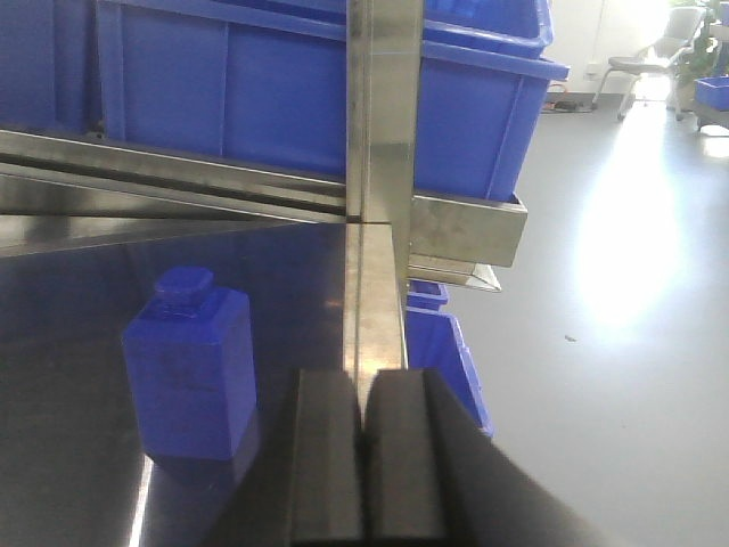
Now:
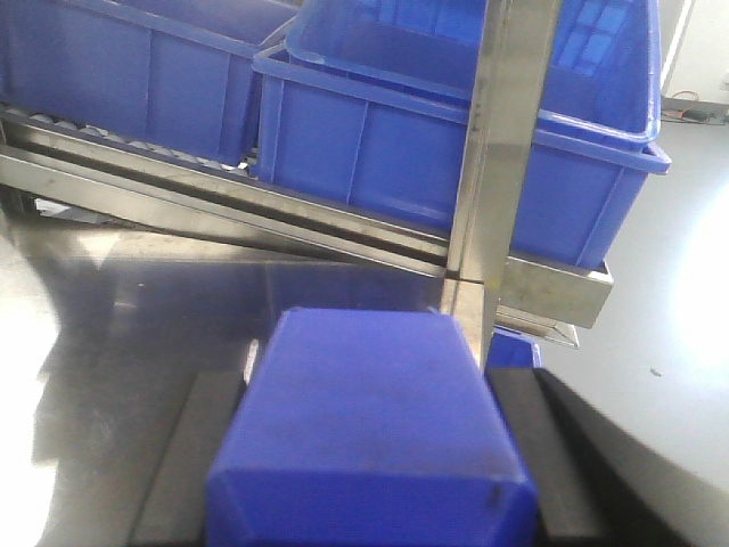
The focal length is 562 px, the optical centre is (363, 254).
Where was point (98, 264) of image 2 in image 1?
out of view
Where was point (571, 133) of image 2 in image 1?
[464, 43]
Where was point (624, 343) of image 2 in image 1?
[536, 316]
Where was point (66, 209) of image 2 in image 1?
out of view
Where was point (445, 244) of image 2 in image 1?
[342, 191]
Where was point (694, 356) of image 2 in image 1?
[601, 318]
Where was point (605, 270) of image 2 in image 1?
[517, 201]
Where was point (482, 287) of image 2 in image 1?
[389, 227]
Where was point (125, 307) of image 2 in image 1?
out of view
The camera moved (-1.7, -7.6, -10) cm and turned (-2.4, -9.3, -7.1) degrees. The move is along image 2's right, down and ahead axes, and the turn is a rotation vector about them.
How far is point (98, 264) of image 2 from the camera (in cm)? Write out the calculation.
Same point in image 1: out of view, so can't triangulate
Estimated depth ≈ 60.9 cm
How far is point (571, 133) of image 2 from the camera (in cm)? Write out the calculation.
Same point in image 1: (464, 43)
Lens distortion: small
Corrected for the turn = (464, 43) rotated by (2.4, 9.3, 7.1) degrees = (593, 26)
Disparity in y = 26 - 133 = -107 px
Pixels from centre = 26 - 254 = -228 px
Depth = (focal length × move down - pixels from centre × move ahead) / disparity = (562 × (-7.6) - (-228) × (-10)) / (-107) = (-4271.2 - 2280) / (-107) = -6551.2 / (-107) = 61.2 cm
